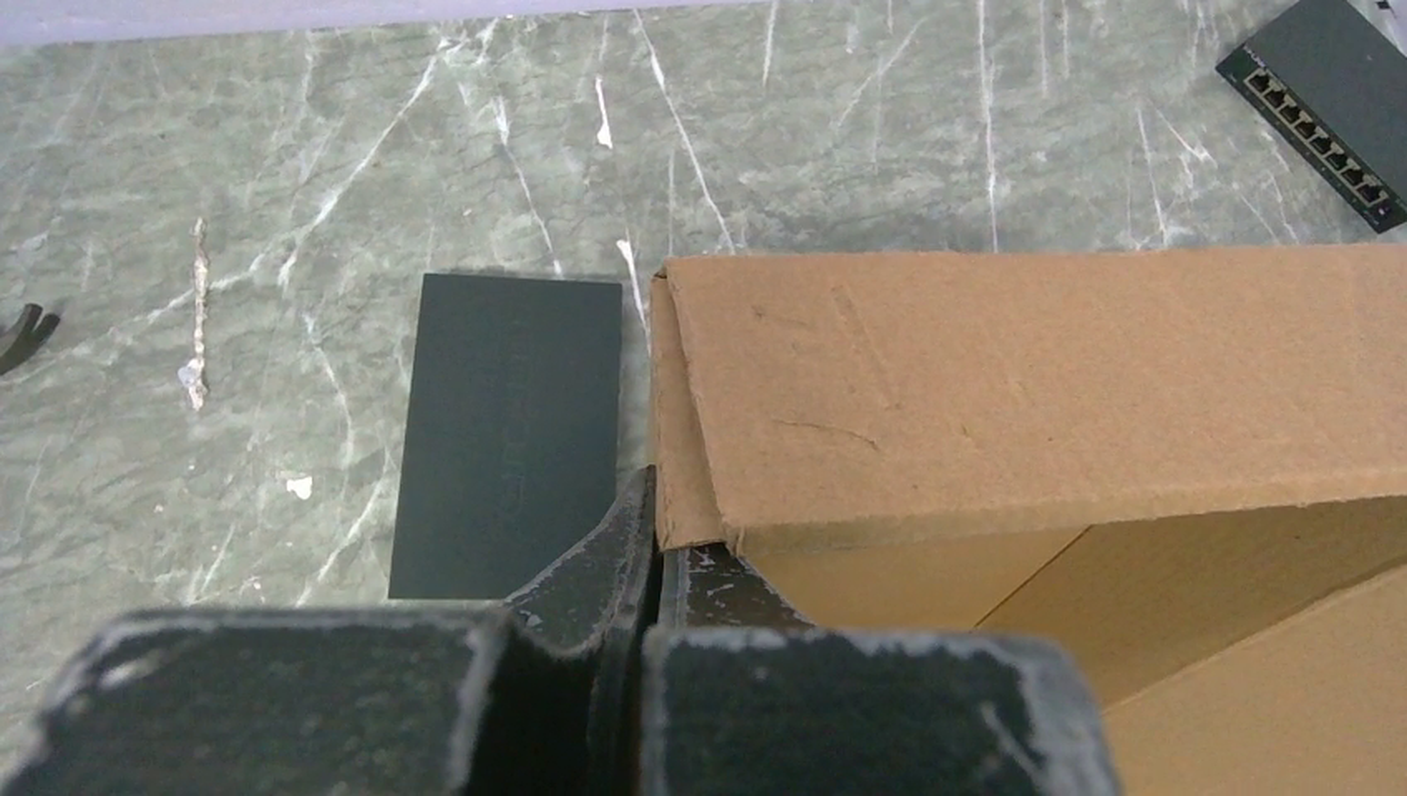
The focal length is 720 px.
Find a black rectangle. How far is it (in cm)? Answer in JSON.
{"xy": [515, 380], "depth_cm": 34.9}
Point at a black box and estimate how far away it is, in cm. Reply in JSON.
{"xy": [1316, 70], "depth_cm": 47.9}
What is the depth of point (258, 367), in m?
0.359
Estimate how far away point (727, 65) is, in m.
0.446
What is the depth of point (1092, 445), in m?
0.110
